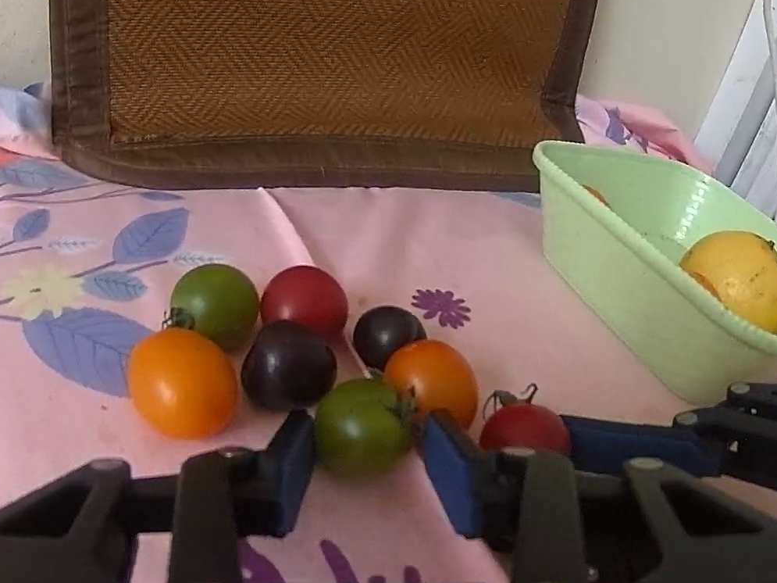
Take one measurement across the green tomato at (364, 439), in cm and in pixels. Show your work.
Actual span ~ 2.8 cm
Edges: (364, 377), (364, 478)
Span in the image = 478 - 377 = 101 px
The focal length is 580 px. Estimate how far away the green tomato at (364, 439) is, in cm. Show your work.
Distance from the camera = focal length * actual span / span in the image = 580 * 2.8 / 101 = 16.1 cm
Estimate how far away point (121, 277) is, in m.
0.21
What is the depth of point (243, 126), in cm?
33.1
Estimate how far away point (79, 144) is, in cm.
28.2
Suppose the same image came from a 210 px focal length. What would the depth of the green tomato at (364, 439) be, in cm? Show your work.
Distance from the camera = focal length * actual span / span in the image = 210 * 2.8 / 101 = 5.8 cm
